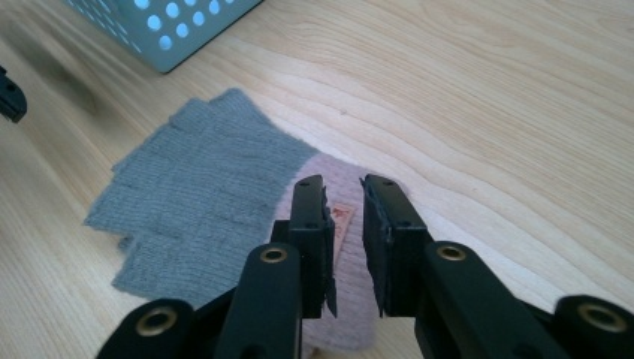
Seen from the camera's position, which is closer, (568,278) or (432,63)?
(568,278)

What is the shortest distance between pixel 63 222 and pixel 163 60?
122mm

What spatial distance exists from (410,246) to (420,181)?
0.120 metres

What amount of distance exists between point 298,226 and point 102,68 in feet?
0.823

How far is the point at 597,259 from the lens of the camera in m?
0.160

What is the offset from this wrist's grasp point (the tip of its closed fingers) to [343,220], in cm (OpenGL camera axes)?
(0.5, -1.5, -5.9)

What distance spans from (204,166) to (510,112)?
19.1 cm

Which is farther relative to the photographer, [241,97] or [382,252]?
[241,97]

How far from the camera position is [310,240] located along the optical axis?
7.4 cm

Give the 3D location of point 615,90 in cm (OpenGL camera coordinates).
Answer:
(19.0, 5.6, -20.5)

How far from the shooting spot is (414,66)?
22.6 centimetres

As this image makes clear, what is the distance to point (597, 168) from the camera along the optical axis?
7.18 inches

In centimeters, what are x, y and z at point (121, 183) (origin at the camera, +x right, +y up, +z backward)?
(-10.5, -0.2, -17.5)

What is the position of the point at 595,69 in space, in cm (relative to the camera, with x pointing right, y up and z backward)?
(18.5, 7.3, -21.4)

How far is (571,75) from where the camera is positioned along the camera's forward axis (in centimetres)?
21.3

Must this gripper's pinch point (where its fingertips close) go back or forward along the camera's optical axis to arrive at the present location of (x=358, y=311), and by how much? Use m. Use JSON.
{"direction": "forward", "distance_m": 0.040}

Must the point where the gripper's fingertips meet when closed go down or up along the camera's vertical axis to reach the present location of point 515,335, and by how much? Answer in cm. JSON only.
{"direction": "down", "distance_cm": 1.7}

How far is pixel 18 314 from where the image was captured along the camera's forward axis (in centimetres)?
16.5

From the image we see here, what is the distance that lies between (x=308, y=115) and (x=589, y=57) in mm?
195

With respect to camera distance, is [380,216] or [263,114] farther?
[263,114]

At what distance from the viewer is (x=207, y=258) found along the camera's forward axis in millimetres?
160

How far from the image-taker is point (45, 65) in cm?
25.1

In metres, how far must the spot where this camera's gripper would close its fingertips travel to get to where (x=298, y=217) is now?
0.035

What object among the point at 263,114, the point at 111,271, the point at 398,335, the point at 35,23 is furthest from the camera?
the point at 35,23

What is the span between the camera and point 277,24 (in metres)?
0.255

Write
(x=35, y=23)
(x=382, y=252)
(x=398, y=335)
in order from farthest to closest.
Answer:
(x=35, y=23), (x=398, y=335), (x=382, y=252)
